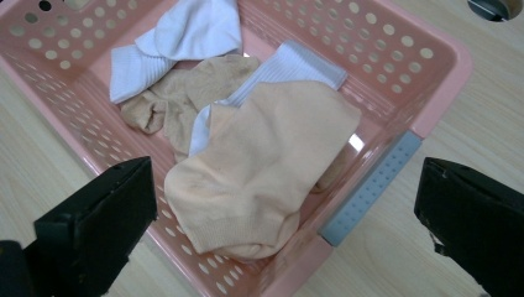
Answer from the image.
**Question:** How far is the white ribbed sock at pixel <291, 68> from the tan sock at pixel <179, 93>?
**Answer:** 108 mm.

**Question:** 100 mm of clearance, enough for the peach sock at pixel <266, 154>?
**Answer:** Yes.

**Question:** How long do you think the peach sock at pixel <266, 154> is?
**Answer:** 146 mm.

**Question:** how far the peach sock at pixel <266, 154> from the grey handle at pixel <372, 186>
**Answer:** 85 mm.

